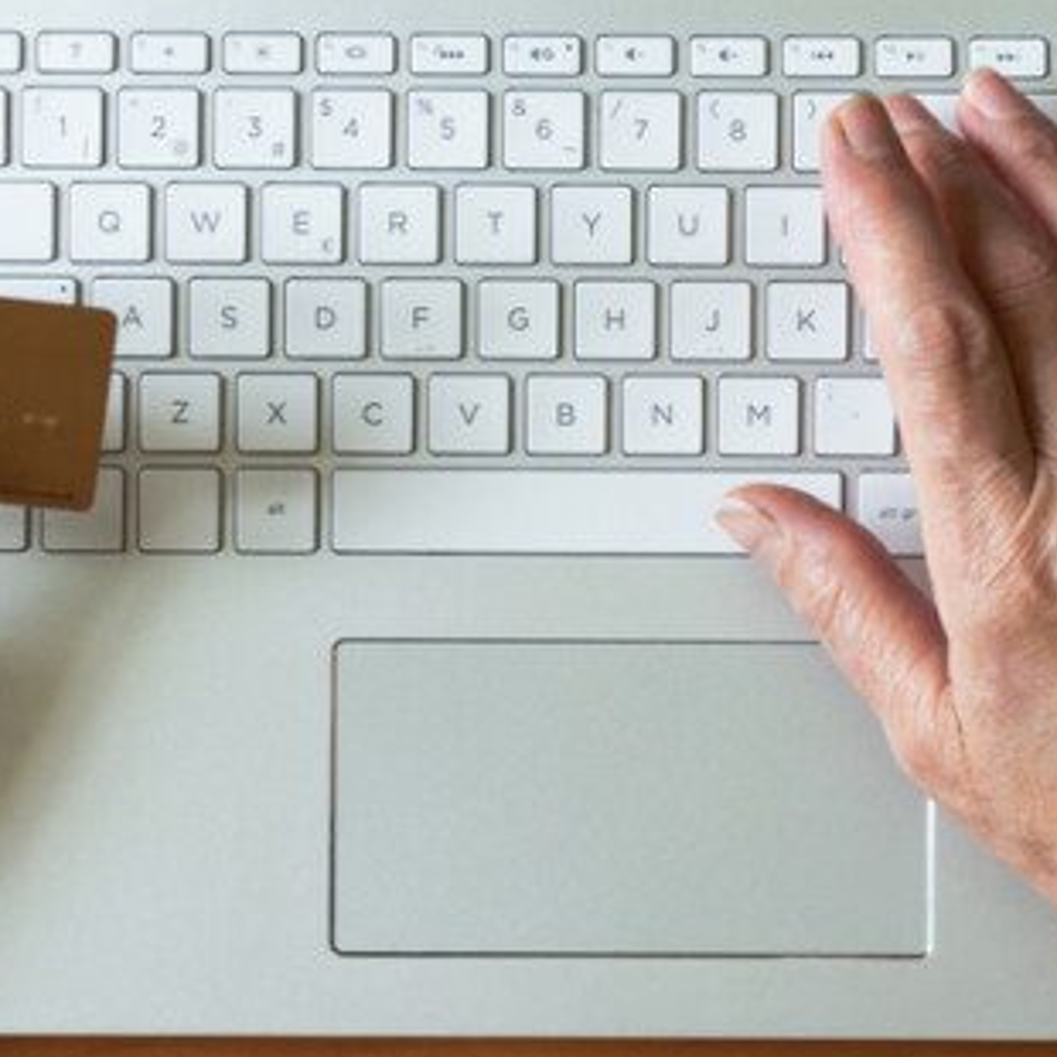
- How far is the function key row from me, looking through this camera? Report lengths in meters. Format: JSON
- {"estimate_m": 0.580}
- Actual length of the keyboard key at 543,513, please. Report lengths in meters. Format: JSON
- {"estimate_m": 0.095}
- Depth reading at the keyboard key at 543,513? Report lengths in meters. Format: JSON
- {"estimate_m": 0.573}
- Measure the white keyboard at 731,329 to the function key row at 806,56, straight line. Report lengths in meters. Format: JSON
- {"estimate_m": 0.055}
